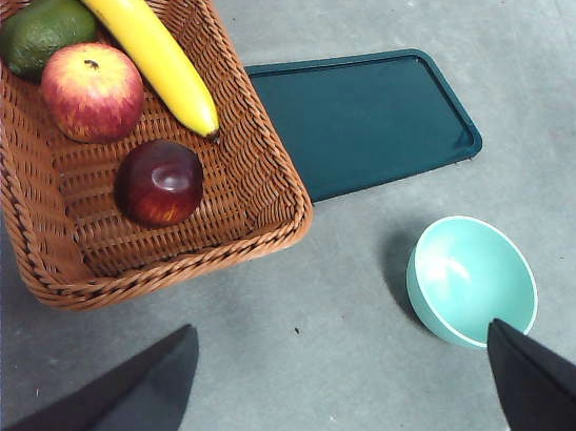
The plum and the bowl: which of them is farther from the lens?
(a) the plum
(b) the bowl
(b) the bowl
